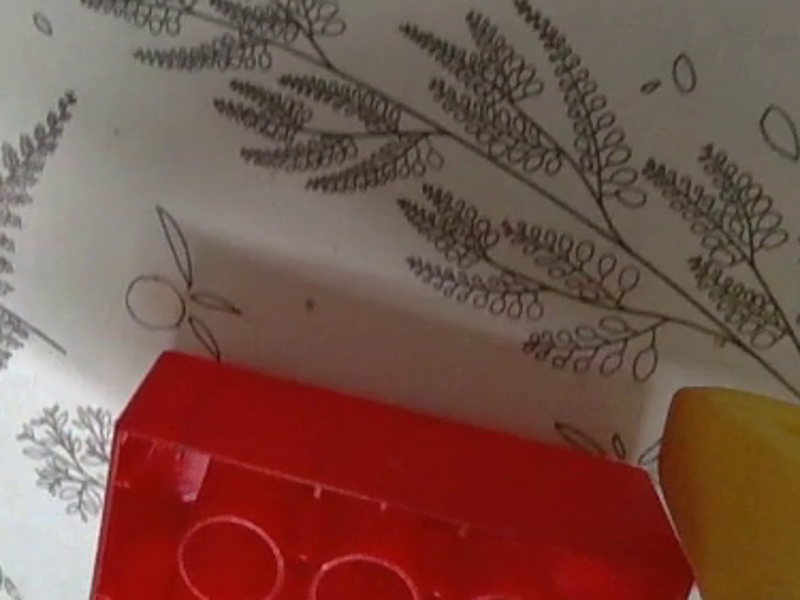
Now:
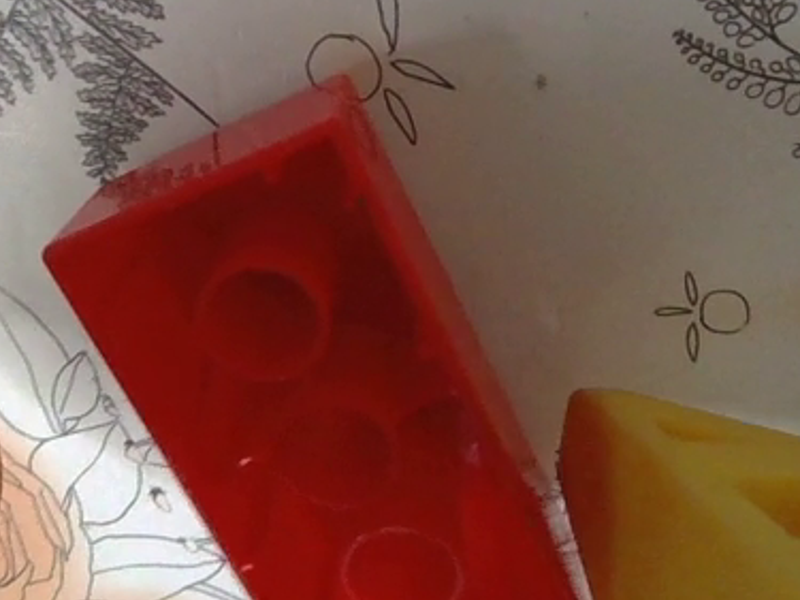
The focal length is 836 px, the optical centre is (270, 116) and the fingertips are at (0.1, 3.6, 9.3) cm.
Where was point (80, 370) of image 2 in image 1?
out of view
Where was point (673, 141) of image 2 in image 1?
[424, 345]
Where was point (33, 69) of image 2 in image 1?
out of view
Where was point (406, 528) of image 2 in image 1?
out of view
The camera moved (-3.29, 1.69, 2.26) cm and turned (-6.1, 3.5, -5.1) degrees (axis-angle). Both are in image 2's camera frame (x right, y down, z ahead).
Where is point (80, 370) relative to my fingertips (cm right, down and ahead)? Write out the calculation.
Same point in image 1: out of view, so can't triangulate
Depth by eye ≈ 11.0 cm
Right of the camera = (x - centre x) × depth / focal length = (80 - 270) × 11.0 / 836 = -2.5 cm
Down from the camera = (y - centre y) × depth / focal length = (370 - 116) × 11.0 / 836 = 3.3 cm
Offset = (right, down, depth) - fingertips = (-2.5, 3.3, 11.0) - (0.1, 3.6, 9.3) = (-2.6, -0.3, 1.7) cm
If I closed now, would that point be between the fingertips? no
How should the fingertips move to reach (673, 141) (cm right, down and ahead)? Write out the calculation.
Same point in image 1: (424, 345)
Lens distortion: small
Without the rotation = (424, 345) rotated by (6.1, -3.5, 5.1) degrees = (352, 260)
Disparity in x = 352 - 673 = -321 px
Pixels from centre = 352 - 270 = 82 px
Depth = (focal length × move right - pixels from centre × move ahead) / disparity = (836 × (-3.29) - 82 × 2.26) / (-321) = (-2750.44 - 185.32) / (-321) = -2935.76 / (-321) = 9.1 cm
Right of the camera = (x - centre x) × depth / focal length = (673 - 270) × 9.1 / 836 = 4.4 cm
Down from the camera = (y - centre y) × depth / focal length = (141 - 116) × 9.1 / 836 = 0.3 cm
Offset = (right, down, depth) - fingertips = (4.4, 0.3, 9.1) - (0.1, 3.6, 9.3) = (4.3, -3.3, -0.2) cm
If I closed now, would that point be between the fingertips? no
